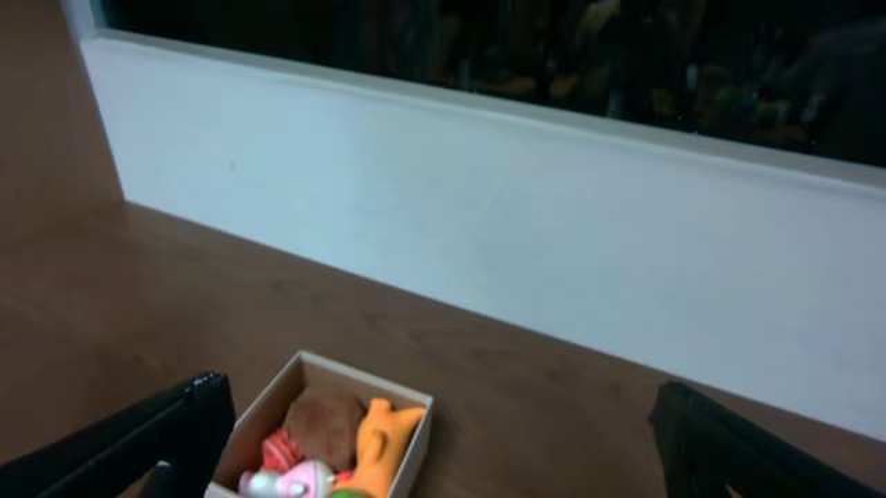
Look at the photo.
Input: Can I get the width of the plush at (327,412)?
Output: About 8.8cm
